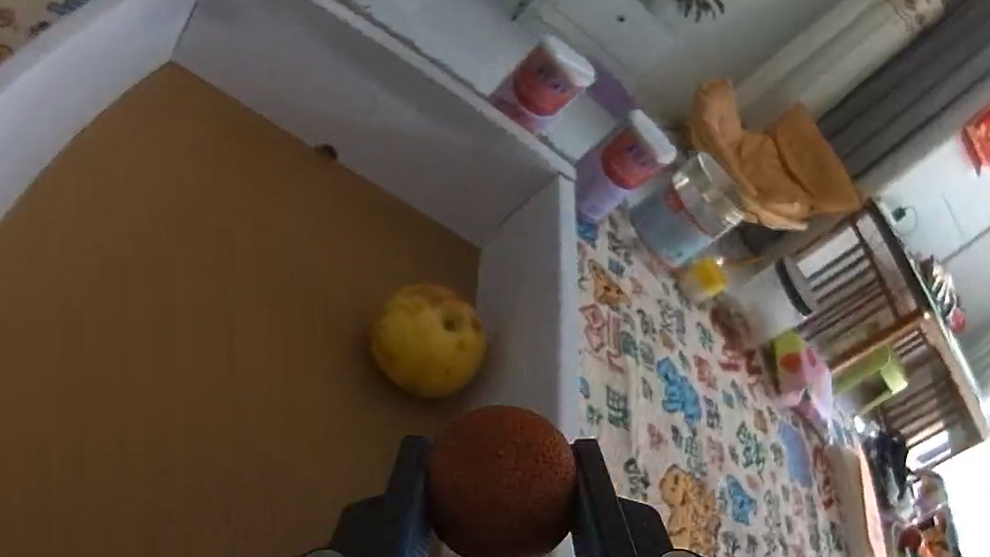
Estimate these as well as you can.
Q1. Disregarding distance from the camera, which is smaller: the yellow apple near (428, 340) or the small rough brown-red round fruit near (501, 482)?
A1. the small rough brown-red round fruit

Q2. To end up at the yellow apple near (428, 340), does the small rough brown-red round fruit near (501, 482) have to move farther from the camera or closer to it?
A2. farther

Q3. Looking at the picture, is the yellow apple near (428, 340) down or up from the small rough brown-red round fruit near (501, 482)? Just say which.
A3. up

